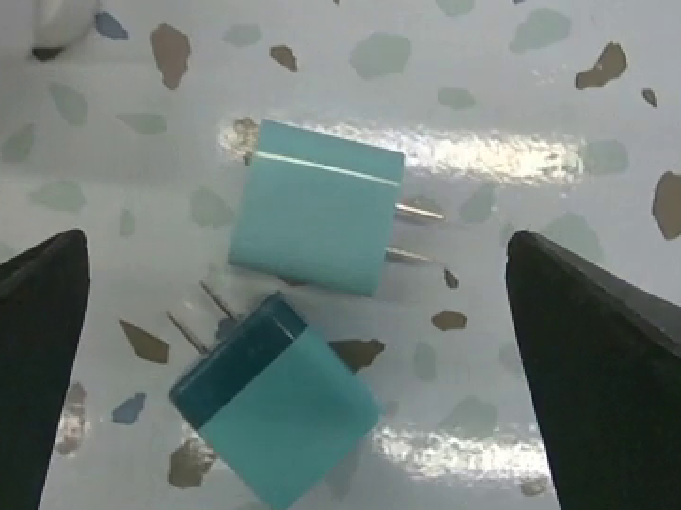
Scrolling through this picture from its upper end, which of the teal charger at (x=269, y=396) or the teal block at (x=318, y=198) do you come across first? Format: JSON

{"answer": "the teal block"}

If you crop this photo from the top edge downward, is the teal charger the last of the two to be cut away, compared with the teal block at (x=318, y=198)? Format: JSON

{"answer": "yes"}

